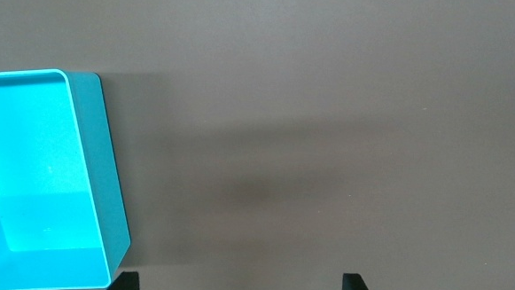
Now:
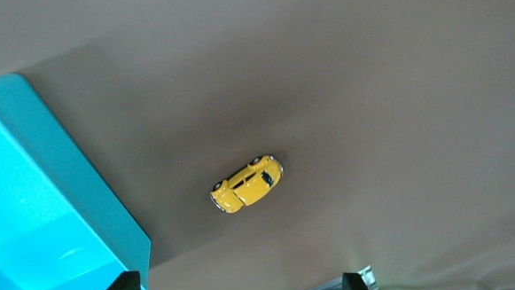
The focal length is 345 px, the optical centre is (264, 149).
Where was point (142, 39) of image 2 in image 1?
[196, 85]
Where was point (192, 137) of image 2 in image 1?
[202, 170]
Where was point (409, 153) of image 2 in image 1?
[372, 254]
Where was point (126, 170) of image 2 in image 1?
[139, 176]
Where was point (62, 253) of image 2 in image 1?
[55, 223]
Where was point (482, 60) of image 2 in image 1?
[453, 199]
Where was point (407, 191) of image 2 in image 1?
hidden
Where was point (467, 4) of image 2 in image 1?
[450, 151]
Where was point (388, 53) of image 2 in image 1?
[378, 165]
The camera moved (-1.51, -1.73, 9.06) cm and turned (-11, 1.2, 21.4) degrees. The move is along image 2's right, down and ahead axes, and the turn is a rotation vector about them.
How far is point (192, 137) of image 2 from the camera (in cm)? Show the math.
In image 1: (202, 170)
Lens distortion: small
Without the rotation = (202, 170) rotated by (11, -1.2, -21.4) degrees = (194, 128)
Shift in y = 128 − 137 = -9 px, too small to triangulate
Estimated depth ≈ 46.9 cm
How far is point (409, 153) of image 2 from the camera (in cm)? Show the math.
In image 1: (372, 254)
Lens distortion: small
Without the rotation = (372, 254) rotated by (11, -1.2, -21.4) degrees = (379, 143)
Shift in x = 379 − 409 = -30 px
Pixels from centre = 379 − 264 = 115 px
Depth = (focal length × move right − pixels from centre × move ahead) ÷ shift = (345 × (-1.51) − 115 × 9.06) ÷ (-30) = (-520.95 − 1041.9) ÷ (-30) = -1562.85 ÷ (-30) = 52.1 cm
